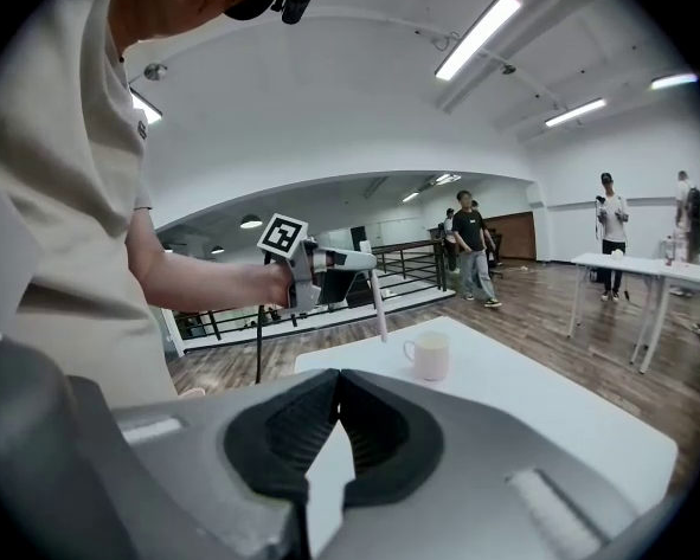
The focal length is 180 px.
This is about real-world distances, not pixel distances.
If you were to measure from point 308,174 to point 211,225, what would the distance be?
4450mm

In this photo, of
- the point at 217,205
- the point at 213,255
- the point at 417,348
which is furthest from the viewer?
the point at 213,255

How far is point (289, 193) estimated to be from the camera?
4.690 metres

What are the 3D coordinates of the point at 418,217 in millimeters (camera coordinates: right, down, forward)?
(2204, -2001, 5382)

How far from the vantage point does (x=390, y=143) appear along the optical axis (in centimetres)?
234.0

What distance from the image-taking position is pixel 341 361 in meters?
0.527

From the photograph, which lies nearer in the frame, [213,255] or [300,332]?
[300,332]

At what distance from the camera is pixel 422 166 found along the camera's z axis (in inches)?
98.37

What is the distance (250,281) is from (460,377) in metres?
0.487

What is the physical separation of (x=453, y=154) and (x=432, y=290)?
2.471m

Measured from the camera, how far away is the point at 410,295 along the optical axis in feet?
10.018

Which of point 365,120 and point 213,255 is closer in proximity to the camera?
point 365,120

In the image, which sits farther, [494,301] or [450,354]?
[494,301]

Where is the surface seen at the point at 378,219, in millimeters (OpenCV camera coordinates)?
(867, -1827, 5236)

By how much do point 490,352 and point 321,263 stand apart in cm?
50.9

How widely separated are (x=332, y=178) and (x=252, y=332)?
2.641m

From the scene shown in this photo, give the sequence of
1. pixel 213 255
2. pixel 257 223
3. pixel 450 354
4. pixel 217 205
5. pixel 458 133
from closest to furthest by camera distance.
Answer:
pixel 450 354, pixel 217 205, pixel 458 133, pixel 257 223, pixel 213 255

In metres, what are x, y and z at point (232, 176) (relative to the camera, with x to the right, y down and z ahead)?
(-1.638, -1.462, 2.025)

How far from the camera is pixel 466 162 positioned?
8.572 feet

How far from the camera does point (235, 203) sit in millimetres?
2184

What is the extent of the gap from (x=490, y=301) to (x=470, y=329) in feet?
7.804

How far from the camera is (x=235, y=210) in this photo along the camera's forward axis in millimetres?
4584

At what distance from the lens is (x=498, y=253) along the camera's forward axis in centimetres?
301.4
